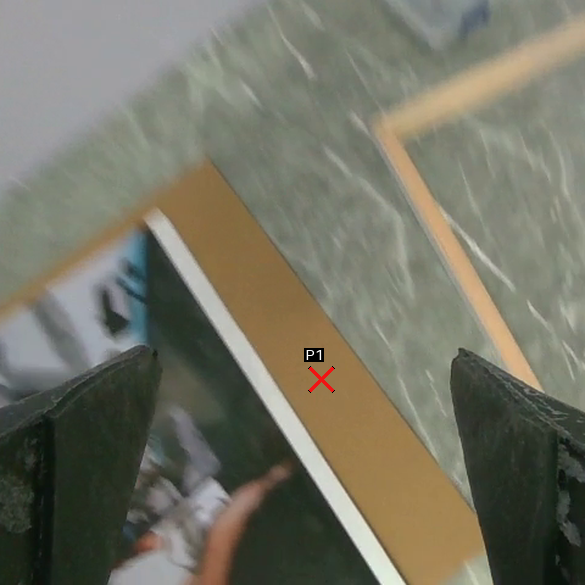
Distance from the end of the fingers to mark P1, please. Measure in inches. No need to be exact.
11

